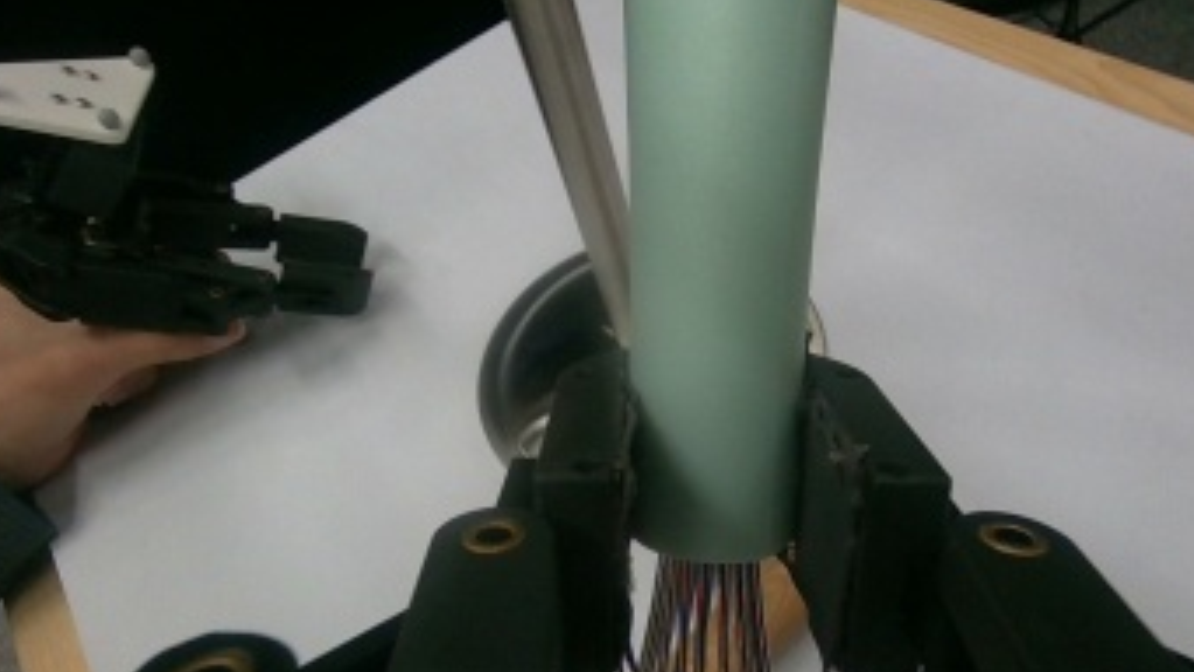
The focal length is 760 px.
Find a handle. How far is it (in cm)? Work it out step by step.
Position in the image: (716, 229)
Endpoints: (632, 264), (810, 264)
Size in the image = 810 - 632 = 178 px
Actual size ≈ 2.1 cm
Depth = focal length × actual size / size in the image = 760 × 2.1 / 178 = 9.0 cm
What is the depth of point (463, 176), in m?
0.425
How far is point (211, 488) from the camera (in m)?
0.332
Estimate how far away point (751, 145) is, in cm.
8.2
